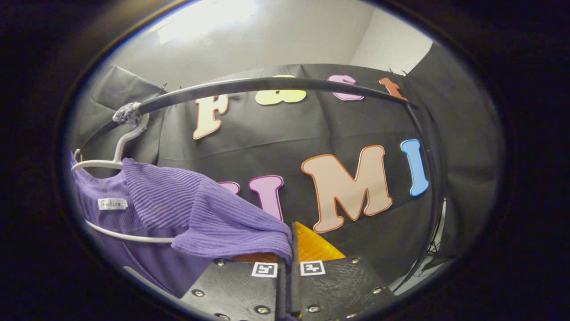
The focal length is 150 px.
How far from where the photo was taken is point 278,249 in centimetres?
8.4

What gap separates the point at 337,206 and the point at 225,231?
0.41 m

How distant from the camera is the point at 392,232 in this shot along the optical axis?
15.68 inches

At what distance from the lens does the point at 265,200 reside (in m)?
0.46

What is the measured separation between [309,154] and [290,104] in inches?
11.07

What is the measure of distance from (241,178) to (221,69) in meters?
0.86

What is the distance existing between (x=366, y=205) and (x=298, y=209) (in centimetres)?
25.1

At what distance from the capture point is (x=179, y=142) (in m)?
0.53

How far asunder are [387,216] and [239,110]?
813 millimetres

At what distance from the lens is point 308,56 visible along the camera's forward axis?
2.339 feet

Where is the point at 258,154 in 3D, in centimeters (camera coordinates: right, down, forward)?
(-9.8, -3.7, 50.8)

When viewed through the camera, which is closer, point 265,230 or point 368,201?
point 265,230

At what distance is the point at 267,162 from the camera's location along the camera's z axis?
1.630ft

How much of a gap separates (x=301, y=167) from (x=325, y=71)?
2.316ft

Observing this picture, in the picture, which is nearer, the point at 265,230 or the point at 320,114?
the point at 265,230

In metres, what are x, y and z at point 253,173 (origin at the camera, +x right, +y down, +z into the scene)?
(-0.117, 0.037, 0.494)

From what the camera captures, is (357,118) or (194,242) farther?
(357,118)

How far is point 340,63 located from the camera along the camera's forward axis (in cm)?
74.4

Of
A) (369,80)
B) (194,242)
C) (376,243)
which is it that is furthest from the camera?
(369,80)

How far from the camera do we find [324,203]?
441 millimetres

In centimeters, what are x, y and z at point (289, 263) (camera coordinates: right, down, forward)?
(0.2, 7.9, 7.7)

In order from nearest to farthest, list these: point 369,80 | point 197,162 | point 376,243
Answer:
point 376,243, point 197,162, point 369,80

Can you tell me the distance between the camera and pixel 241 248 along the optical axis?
85 millimetres
